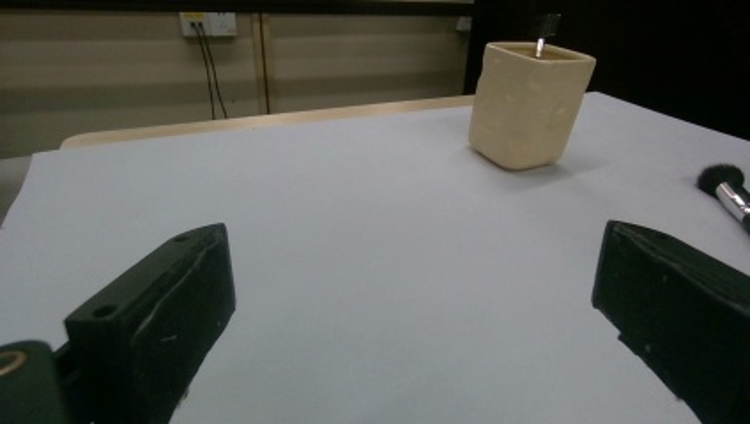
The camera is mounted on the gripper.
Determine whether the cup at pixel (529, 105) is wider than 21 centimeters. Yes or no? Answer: No.
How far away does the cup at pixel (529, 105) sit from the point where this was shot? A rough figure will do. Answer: Roughly 34 centimeters.
